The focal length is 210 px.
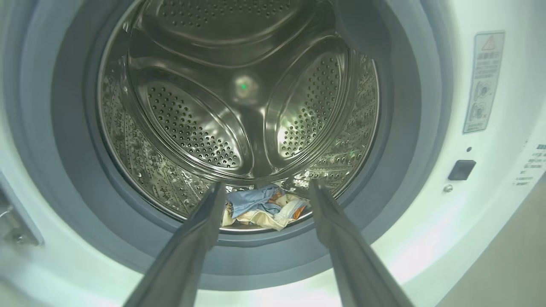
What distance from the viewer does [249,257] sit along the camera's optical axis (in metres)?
0.245

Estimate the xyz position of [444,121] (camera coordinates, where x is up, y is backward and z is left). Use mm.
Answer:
(21, -169, -143)

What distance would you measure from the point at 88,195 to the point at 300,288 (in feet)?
0.808

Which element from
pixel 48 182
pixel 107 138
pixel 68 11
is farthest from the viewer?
pixel 107 138

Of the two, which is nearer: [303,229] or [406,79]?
[406,79]

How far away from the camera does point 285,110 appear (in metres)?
0.500

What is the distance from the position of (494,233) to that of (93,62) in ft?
1.479

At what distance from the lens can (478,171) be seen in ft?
0.654

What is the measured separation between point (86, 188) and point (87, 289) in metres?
0.121

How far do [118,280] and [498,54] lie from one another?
1.272ft

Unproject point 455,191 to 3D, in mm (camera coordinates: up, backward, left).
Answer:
(-46, -210, -190)

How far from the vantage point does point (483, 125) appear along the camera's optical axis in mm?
176

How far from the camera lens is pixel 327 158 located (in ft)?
1.686

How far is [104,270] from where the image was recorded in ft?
0.641

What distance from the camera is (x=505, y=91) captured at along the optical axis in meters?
0.162

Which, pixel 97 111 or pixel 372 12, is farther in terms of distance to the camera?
pixel 97 111

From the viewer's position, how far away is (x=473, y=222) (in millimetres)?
214

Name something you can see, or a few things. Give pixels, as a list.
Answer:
- drum (192, 128)
